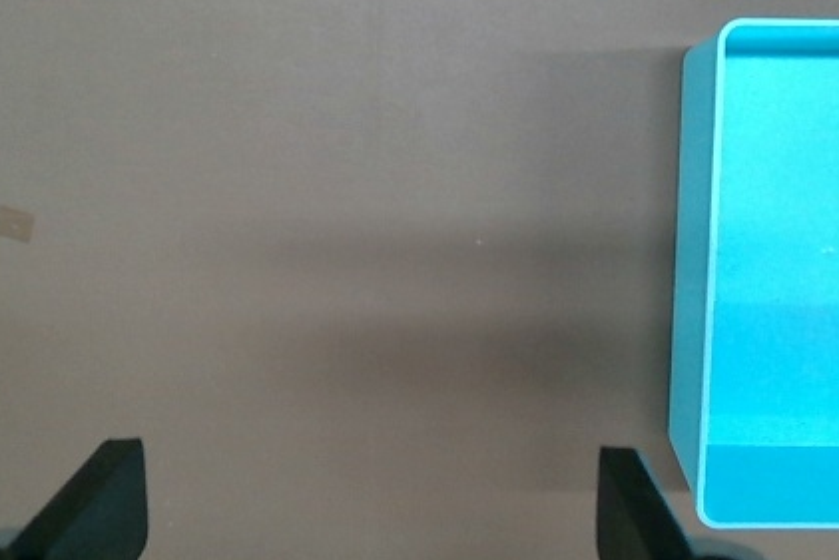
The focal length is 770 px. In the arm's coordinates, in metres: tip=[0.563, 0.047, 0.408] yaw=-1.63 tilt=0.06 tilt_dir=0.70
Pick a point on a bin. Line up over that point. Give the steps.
Bin: at (694, 281)
Spot straight below the gripper: (432, 224)
Offset right in the picture ≈ 0.174 m
Offset up in the picture ≈ -0.034 m
Picture right, in the arm's axes = (cos(yaw), sin(yaw)) = (cos(-1.63), sin(-1.63)) = (-0.059, -0.998)
Picture up, in the arm's axes = (-sin(yaw), cos(yaw)) = (0.998, -0.059)
Move = offset right × picture right + offset up × picture up = 0.174 × (-0.059, -0.998) + (-0.034) × (0.998, -0.059) = (-0.044, -0.172) m
Target = tip + move = (0.563, 0.047) + (-0.044, -0.172) = (0.519, -0.125) m
Length of the move = √((-0.044)² + (-0.172)²) = 0.178 m
Lined up before the move (within 0.02 m)? 0.178 ≥ 0.02, so no
